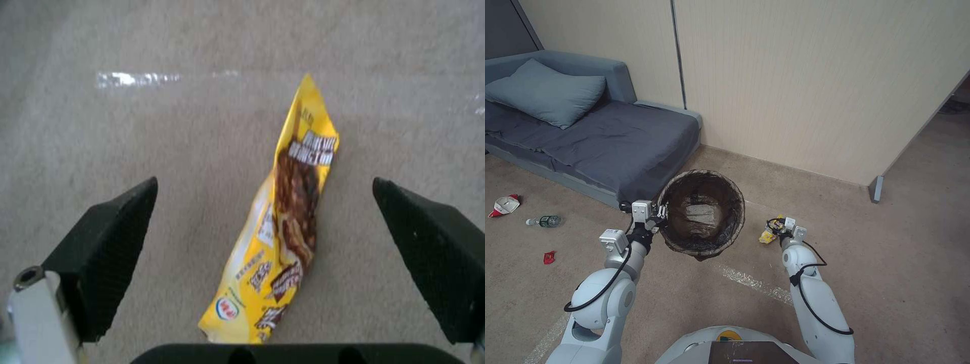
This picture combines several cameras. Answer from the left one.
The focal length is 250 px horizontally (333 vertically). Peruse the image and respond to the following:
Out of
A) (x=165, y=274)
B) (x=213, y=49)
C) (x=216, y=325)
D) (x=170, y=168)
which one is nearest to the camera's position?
(x=216, y=325)

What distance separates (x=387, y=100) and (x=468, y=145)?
69 millimetres

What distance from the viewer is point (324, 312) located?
189mm

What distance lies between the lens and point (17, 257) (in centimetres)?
26.3

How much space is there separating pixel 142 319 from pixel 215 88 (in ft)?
0.647

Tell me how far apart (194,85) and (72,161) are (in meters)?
0.163

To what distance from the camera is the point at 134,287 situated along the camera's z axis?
8.91 inches

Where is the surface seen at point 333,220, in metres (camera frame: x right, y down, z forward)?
(0.078, 0.024, 0.212)

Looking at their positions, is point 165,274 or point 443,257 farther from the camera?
point 165,274

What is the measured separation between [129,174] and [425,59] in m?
0.322

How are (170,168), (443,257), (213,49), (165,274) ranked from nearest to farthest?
(443,257) → (165,274) → (170,168) → (213,49)

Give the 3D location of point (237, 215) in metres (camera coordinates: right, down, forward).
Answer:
(-0.005, 0.023, 0.231)

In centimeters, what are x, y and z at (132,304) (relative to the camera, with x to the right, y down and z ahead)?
(-10.0, 8.2, 22.1)

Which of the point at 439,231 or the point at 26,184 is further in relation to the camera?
the point at 26,184

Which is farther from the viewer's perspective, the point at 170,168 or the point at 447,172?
the point at 170,168

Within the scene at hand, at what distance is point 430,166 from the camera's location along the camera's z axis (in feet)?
0.682

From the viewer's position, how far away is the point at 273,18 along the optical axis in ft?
1.021

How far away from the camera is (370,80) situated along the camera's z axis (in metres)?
0.249

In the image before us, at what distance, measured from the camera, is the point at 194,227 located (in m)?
0.235

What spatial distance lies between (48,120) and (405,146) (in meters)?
0.427

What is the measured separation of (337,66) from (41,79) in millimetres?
422

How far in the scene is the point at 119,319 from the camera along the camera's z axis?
21.8cm

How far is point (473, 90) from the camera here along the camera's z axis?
0.224m
